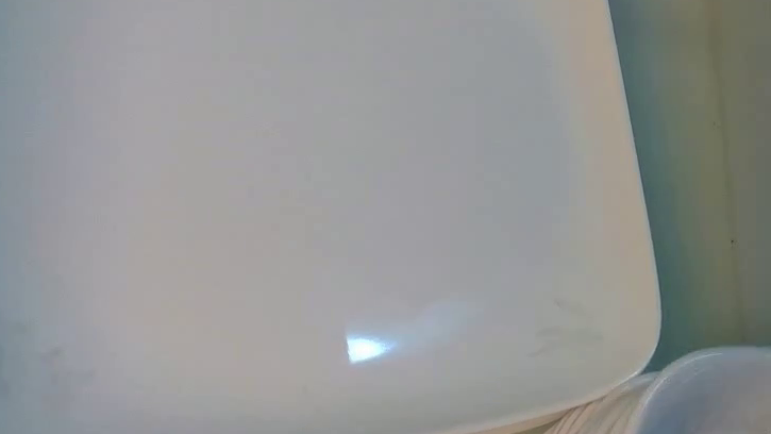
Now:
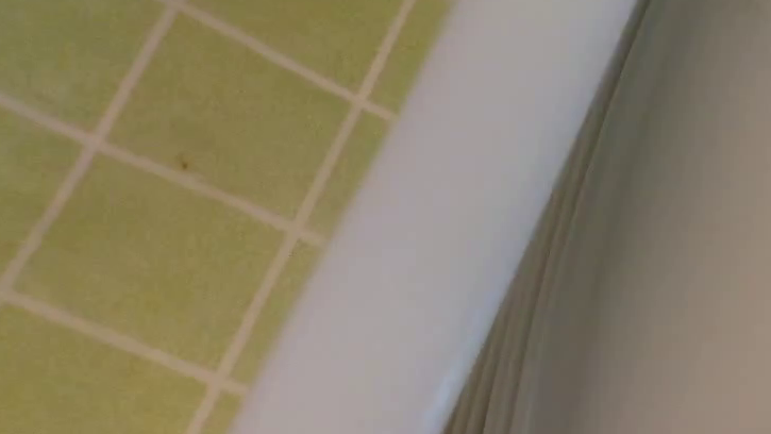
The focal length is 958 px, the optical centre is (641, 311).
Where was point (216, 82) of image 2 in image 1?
out of view
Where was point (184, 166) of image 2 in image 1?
out of view
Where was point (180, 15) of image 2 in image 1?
out of view
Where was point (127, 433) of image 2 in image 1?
out of view
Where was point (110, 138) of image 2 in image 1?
out of view
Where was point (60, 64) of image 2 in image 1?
out of view
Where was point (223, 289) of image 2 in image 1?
out of view
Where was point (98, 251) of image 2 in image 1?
out of view
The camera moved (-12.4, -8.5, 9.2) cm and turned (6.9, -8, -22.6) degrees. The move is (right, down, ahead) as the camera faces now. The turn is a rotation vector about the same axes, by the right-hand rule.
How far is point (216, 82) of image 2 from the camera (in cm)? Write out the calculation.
In image 1: out of view, so can't triangulate
Estimated depth: about 23.3 cm
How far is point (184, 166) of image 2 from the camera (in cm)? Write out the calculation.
In image 1: out of view, so can't triangulate
Estimated depth: about 22.7 cm
